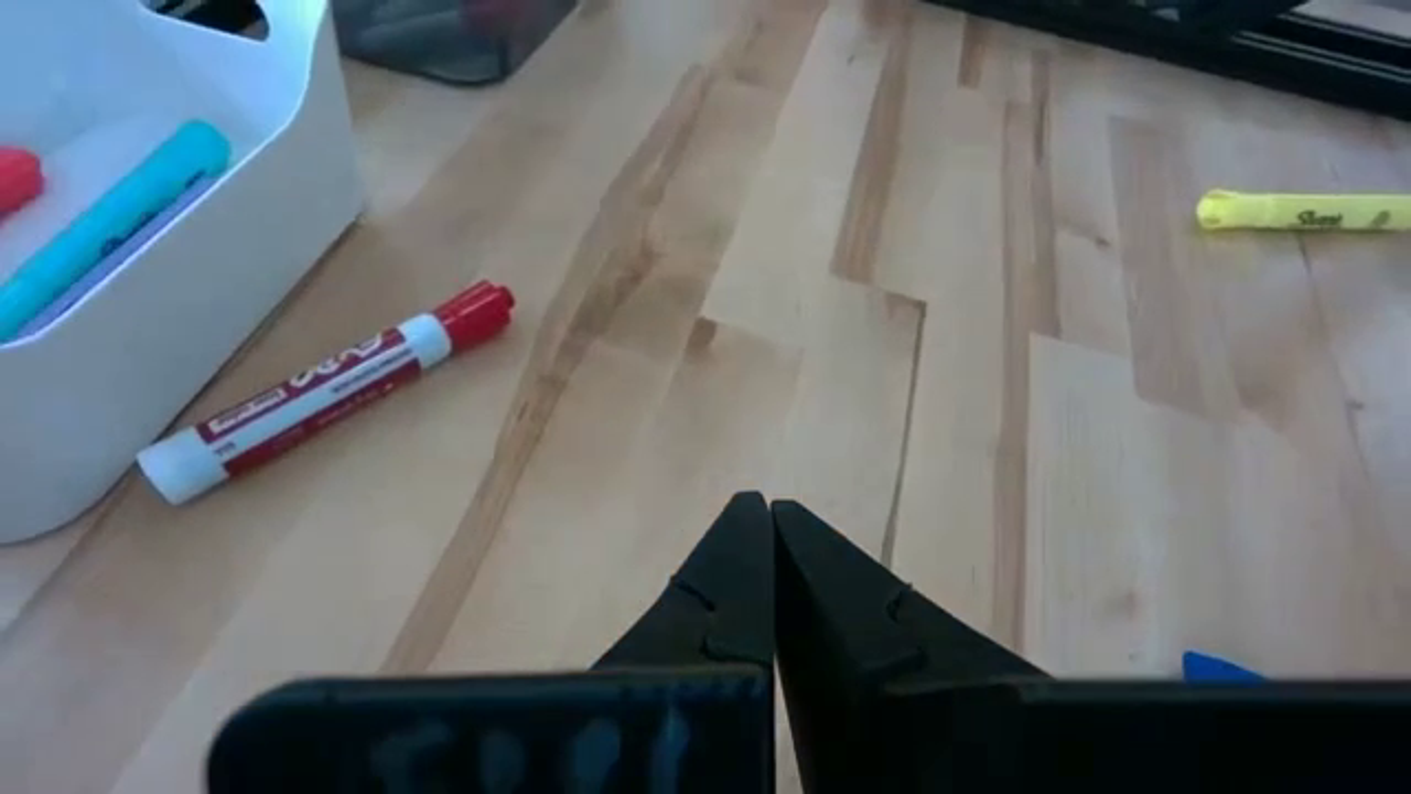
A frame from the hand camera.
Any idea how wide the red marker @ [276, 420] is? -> The red marker @ [276, 420]: about 1.7cm.
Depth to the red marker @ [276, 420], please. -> It's 21.5cm away.
